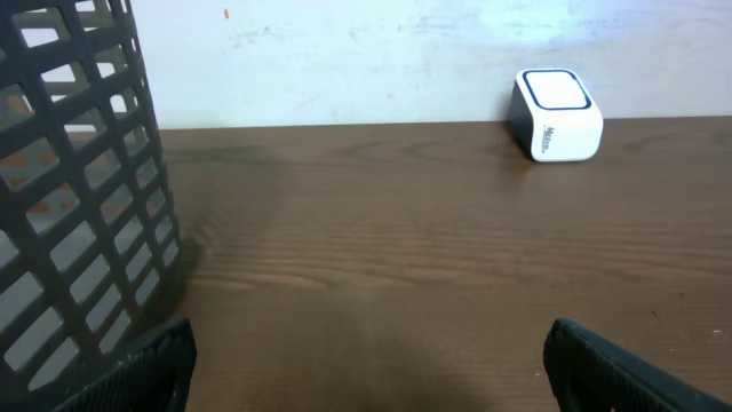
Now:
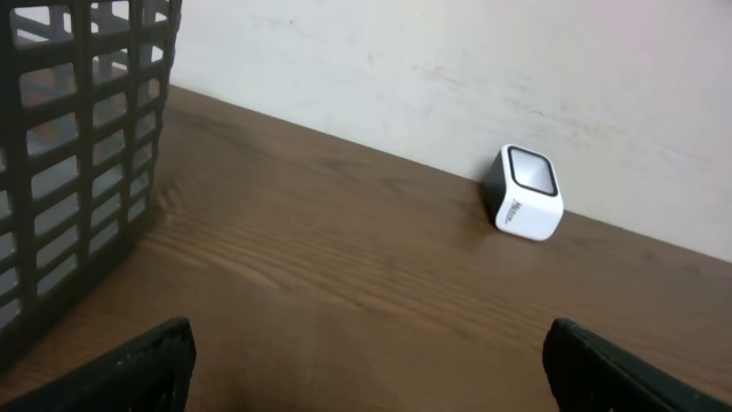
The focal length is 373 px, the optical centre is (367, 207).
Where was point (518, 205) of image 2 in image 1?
[551, 130]
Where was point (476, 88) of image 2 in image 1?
[469, 25]
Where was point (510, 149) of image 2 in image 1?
[526, 75]
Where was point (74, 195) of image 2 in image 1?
[100, 256]
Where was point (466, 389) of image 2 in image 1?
[542, 334]
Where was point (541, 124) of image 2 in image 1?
[552, 36]
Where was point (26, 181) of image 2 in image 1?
[45, 257]
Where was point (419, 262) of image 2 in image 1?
[460, 220]
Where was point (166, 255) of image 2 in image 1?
[214, 287]
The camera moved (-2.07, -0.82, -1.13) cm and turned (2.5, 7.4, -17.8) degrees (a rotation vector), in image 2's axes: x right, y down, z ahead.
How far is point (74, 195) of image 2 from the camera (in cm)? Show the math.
In image 1: (100, 256)
Lens distortion: small
Without the rotation = (100, 256) rotated by (-2.5, -7.4, 17.8) degrees = (14, 177)
Shift in x = 14 - 74 = -60 px
Pixels from centre = 14 - 367 = -353 px
Depth = (focal length × move right - pixels from centre × move ahead) / shift = (373 × (-2.07) - (-353) × (-1.13)) / (-60) = (-772.11 - 398.89) / (-60) = -1171 / (-60) = 19.5 cm
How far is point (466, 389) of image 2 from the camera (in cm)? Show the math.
In image 1: (542, 334)
Lens distortion: small
Without the rotation = (542, 334) rotated by (-2.5, -7.4, 17.8) degrees = (442, 386)
Shift in x = 442 - 466 = -24 px
Pixels from centre = 442 - 367 = 75 px
Depth = (focal length × move right - pixels from centre × move ahead) / shift = (373 × (-2.07) - 75 × (-1.13)) / (-24) = (-772.11 - (-84.75)) / (-24) = -687.36 / (-24) = 28.6 cm
